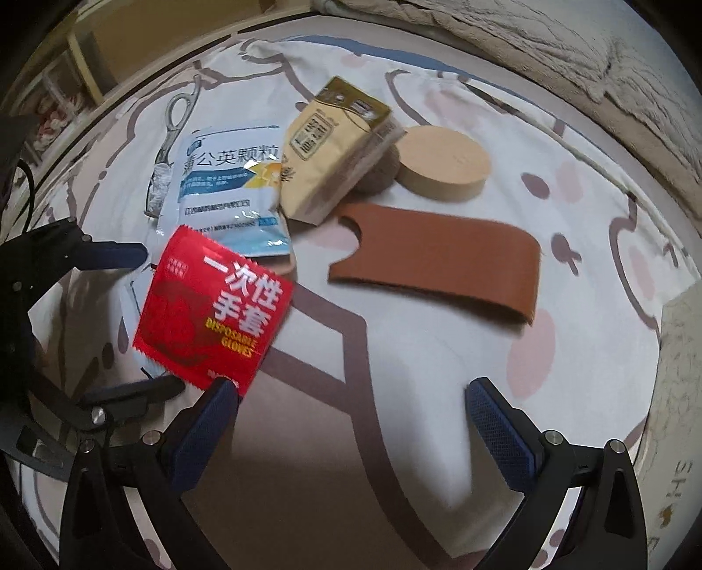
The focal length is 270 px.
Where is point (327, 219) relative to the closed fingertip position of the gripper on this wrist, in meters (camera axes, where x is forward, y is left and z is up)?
(0.007, 0.015, 0.081)

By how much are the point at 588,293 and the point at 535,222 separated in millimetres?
54

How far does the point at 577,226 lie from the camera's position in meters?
0.13

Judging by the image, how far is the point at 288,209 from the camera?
4.63 inches

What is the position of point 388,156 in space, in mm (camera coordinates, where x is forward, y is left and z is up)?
(128, -18, 78)

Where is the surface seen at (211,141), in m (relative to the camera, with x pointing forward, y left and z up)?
(0.115, 0.078, 0.090)

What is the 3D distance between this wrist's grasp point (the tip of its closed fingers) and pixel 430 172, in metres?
0.12

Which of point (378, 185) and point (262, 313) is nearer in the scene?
point (262, 313)

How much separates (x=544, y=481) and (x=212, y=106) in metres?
0.34

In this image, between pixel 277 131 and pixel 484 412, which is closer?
pixel 484 412

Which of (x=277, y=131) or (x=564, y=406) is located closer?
(x=564, y=406)

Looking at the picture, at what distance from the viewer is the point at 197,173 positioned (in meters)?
0.11

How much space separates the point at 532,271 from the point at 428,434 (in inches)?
3.28

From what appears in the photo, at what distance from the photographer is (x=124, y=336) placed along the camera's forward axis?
11.2 cm

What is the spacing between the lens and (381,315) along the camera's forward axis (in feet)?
0.38

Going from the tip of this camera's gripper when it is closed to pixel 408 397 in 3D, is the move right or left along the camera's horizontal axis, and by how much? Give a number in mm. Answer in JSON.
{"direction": "right", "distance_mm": 20}

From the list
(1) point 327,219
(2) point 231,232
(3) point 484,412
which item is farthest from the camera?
(1) point 327,219

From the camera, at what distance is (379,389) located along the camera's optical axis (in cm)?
10.4

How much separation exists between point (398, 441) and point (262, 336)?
6.9cm

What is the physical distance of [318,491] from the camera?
8.9cm

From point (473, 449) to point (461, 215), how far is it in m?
0.12

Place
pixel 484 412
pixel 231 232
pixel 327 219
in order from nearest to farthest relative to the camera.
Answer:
pixel 484 412 → pixel 231 232 → pixel 327 219

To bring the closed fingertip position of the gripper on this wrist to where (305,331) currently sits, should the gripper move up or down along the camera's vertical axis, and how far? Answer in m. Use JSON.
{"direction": "up", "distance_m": 0.026}

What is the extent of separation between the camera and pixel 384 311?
117 mm

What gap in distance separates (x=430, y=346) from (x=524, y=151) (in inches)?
6.79

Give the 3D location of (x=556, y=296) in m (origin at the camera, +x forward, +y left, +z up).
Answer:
(0.116, -0.107, 0.005)

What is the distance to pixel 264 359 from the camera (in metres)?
0.11
